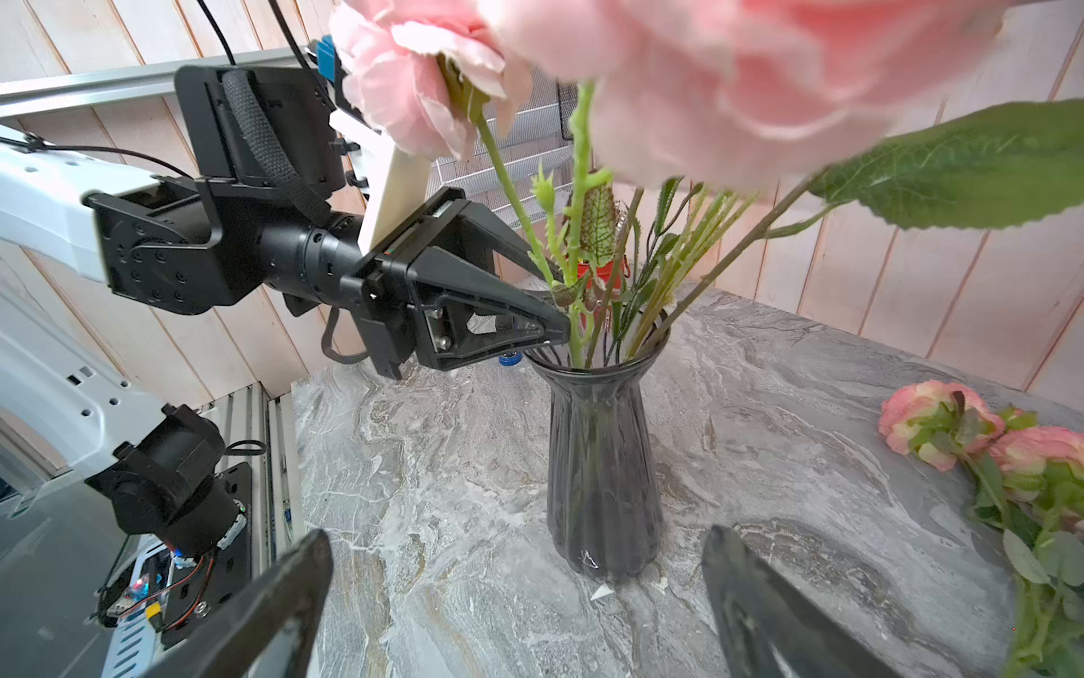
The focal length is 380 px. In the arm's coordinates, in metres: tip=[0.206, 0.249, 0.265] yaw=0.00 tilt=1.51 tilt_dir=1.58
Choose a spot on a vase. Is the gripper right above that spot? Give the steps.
Vase: pixel (605, 470)
Where the gripper would land: below the picture
Offset right in the picture ≈ 0.038 m
Offset up in the picture ≈ 0.135 m
Picture right, in the arm's axes = (cos(yaw), sin(yaw)) = (cos(0.00), sin(0.00)) = (1.000, 0.000)
Picture up, in the arm's axes = (-sin(yaw), cos(yaw)) = (0.000, 1.000)
Move = offset right · picture right + offset up · picture up = 0.038 · (1.000, 0.000) + 0.135 · (0.000, 1.000) = (0.038, 0.135) m
Goal = tip + move = (0.206, 0.249) + (0.038, 0.135) = (0.244, 0.384) m
Length of the move = √(0.038² + 0.135²) = 0.140 m
Lined up (within 0.02 m)? 0.140 ≥ 0.02, so no
